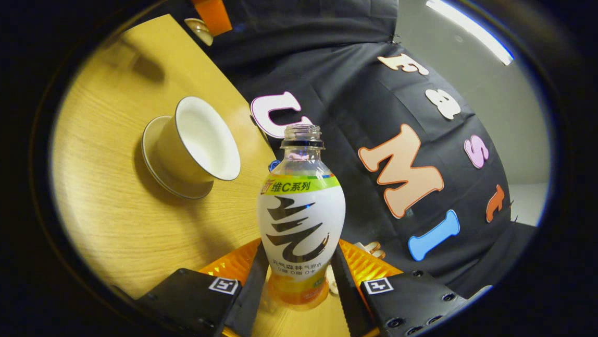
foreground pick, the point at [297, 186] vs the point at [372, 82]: the point at [297, 186]
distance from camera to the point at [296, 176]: 10.4 centimetres
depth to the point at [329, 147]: 78.5 centimetres
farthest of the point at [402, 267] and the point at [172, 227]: the point at [402, 267]
